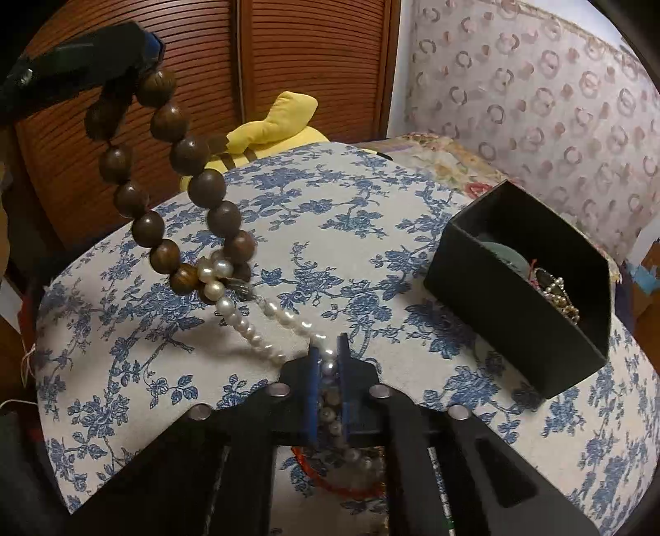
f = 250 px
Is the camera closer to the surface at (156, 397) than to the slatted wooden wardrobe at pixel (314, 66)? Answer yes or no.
Yes.
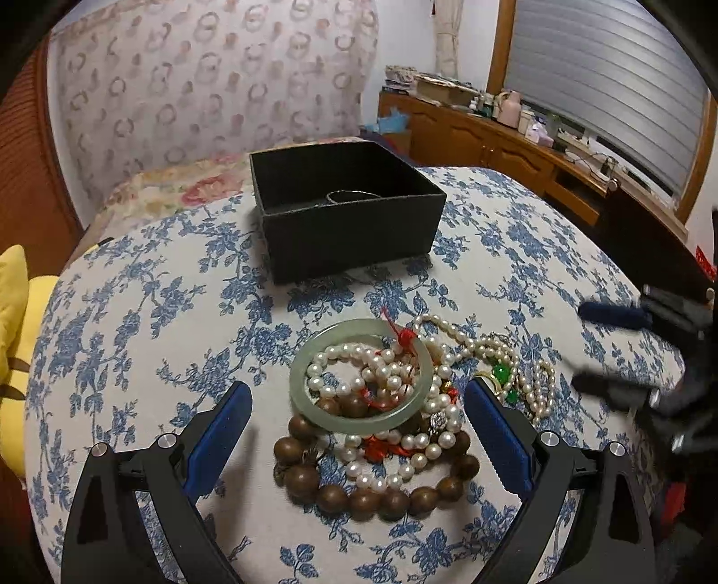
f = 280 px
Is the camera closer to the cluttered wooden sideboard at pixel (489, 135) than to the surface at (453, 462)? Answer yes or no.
No.
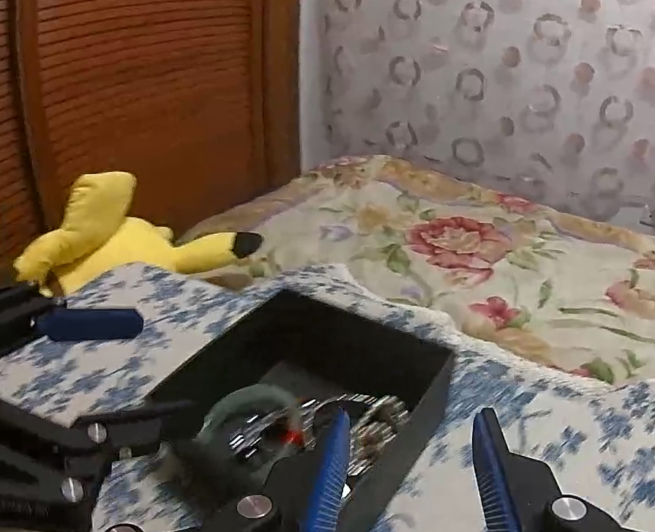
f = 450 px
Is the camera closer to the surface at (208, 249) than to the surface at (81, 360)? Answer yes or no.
No.
